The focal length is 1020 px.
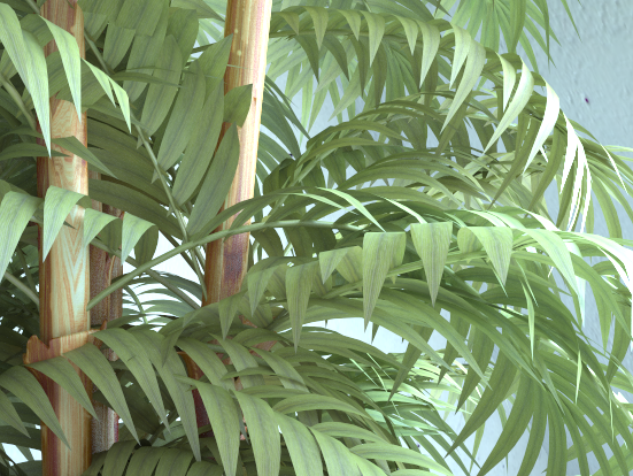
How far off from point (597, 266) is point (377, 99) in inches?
8.4

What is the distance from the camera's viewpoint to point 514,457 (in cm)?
216

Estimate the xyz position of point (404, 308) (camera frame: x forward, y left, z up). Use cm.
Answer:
(50, -4, -4)

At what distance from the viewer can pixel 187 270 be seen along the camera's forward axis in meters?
1.76

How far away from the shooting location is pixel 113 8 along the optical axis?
50cm

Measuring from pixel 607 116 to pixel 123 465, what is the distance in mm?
1187

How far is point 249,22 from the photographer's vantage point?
55cm

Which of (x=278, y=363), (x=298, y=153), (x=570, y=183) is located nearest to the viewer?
(x=278, y=363)

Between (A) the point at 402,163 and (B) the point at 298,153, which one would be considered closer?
(A) the point at 402,163

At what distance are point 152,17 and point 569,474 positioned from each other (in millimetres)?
1920

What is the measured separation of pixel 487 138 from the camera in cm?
77

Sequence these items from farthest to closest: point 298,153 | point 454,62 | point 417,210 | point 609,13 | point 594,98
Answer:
point 594,98 > point 609,13 > point 298,153 > point 454,62 > point 417,210

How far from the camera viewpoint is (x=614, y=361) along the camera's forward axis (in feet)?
1.93

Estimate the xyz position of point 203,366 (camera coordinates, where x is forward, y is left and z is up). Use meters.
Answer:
(0.48, 0.05, -0.06)

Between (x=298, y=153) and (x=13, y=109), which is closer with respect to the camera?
(x=13, y=109)

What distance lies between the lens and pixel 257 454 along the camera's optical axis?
0.41 meters

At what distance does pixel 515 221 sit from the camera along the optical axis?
1.72 ft

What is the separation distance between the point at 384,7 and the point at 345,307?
366 mm

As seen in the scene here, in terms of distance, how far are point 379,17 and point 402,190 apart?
0.11 m

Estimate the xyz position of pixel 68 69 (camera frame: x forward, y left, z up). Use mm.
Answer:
(402, 97, 66)

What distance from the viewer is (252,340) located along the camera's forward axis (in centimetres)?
52

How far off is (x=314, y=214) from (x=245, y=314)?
0.22 ft
